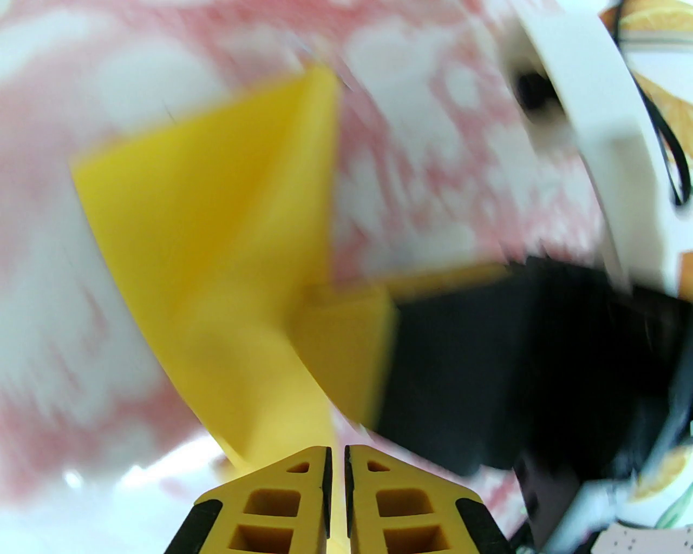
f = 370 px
### Find the distance between the surface at [373, 75] and the plane located at [216, 227]. [cm] Just the number.
8.4

### Compute the depth of the plane located at [216, 227] in camera coordinates. [cm] Just the number.
9.6

### does the surface at [129, 61] sit closer to the lens than the surface at [335, 86] does
Yes or no?
Yes

### hey which is further back, the surface at [358, 276] or the surface at [367, 412]
surface at [358, 276]

### I want to know how far the surface at [341, 268] is from the surface at [383, 15]. [cm] Just the number.
11.0

### What is the distance between the camera and the surface at [341, 268]? [cm] Just the number.
12.4

